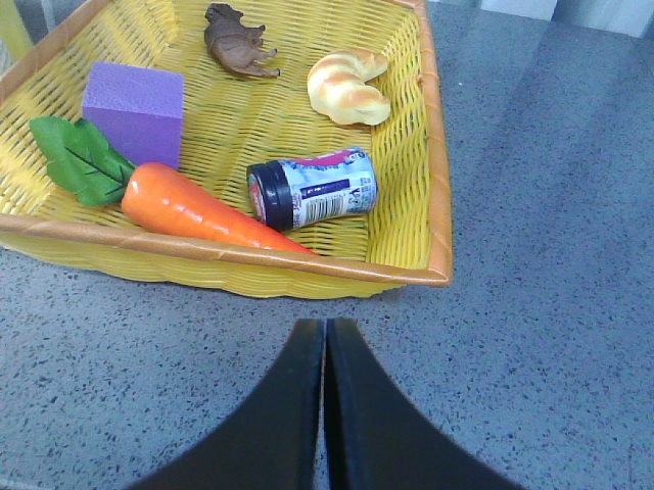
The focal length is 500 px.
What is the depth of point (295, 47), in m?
0.537
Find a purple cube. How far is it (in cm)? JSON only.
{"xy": [135, 104], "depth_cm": 32.8}
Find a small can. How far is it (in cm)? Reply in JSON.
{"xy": [296, 193], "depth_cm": 32.1}
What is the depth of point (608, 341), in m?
0.332
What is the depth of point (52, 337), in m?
0.288
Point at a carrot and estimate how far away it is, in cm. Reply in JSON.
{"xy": [161, 201], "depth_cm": 30.8}
